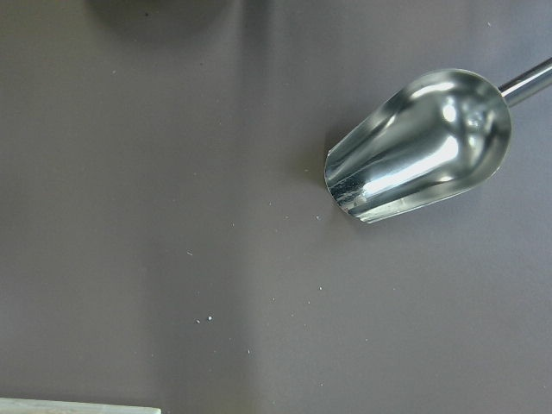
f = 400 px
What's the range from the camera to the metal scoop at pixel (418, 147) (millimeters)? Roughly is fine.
323 mm
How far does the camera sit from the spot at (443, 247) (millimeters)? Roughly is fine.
350 mm
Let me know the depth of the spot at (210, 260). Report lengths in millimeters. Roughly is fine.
355 mm
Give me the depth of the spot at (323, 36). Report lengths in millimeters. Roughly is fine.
348 mm
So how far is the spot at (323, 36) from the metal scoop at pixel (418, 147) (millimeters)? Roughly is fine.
128 mm
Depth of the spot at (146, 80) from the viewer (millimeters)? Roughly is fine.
352 mm
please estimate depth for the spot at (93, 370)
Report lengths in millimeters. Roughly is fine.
359 mm
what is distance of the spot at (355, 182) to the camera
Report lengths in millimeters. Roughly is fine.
336 mm
